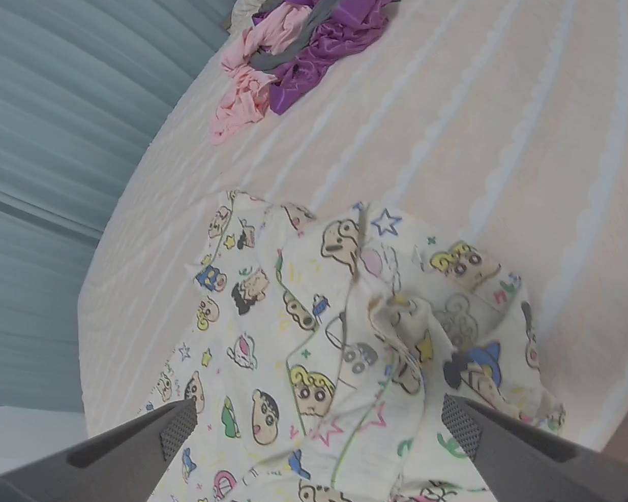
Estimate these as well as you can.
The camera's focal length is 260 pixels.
Between point (452, 217) and point (463, 62), the greater distance from the camera belongs to point (463, 62).
Measured in 3D, the distance from point (470, 97) to point (463, 62) is 62 mm.
Going straight from point (525, 179) to point (303, 418) covers 260 mm.
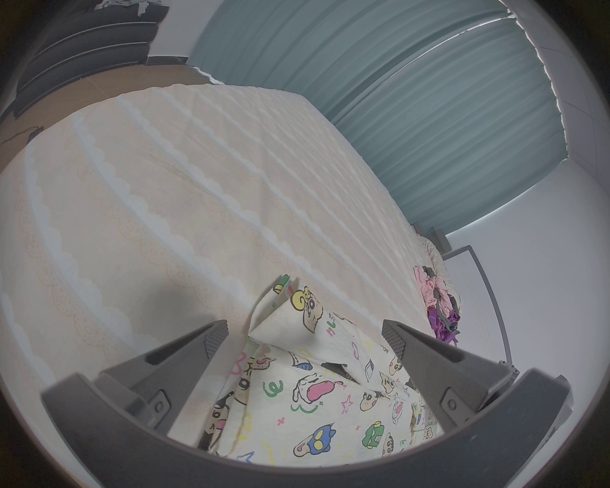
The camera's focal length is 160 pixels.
Between point (282, 171) and point (287, 329), the greater distance from the camera belongs to point (282, 171).
Measured in 3D, the distance from point (282, 207) to point (307, 182) is 114 mm.
Going straight from point (287, 329) to point (197, 250) covers 102 mm.
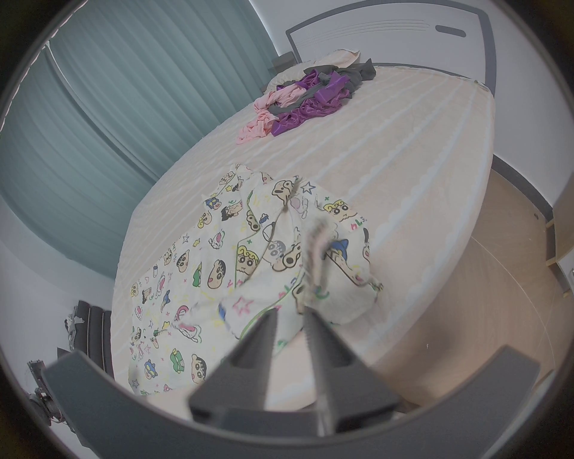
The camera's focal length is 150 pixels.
Between point (237, 202) and point (306, 198), the greater distance from the camera belongs to point (237, 202).
Measured in 3D, the distance from point (263, 129) to point (237, 202) is 292 mm.
Going straight from point (306, 198) to point (222, 336) covers 240 mm.
